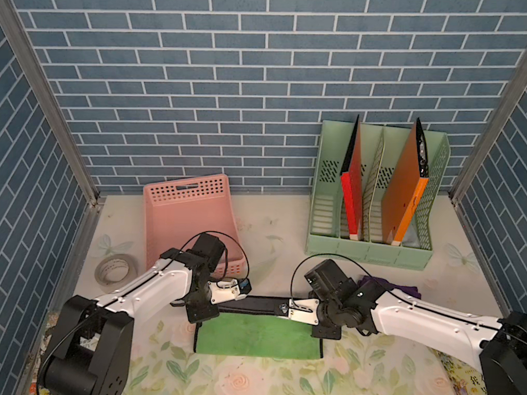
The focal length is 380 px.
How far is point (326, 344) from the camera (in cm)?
89.9
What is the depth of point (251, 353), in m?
0.878
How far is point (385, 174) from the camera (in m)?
1.137
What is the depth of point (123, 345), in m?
0.475
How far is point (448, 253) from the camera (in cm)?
109.8
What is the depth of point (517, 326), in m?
0.475
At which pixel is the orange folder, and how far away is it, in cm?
(399, 207), 93.5 cm
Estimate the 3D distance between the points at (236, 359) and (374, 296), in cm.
40.1
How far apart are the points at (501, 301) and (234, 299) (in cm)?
74.8
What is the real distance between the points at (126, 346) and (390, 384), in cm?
62.5
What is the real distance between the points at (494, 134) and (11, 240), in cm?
126.1
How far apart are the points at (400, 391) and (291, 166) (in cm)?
67.9
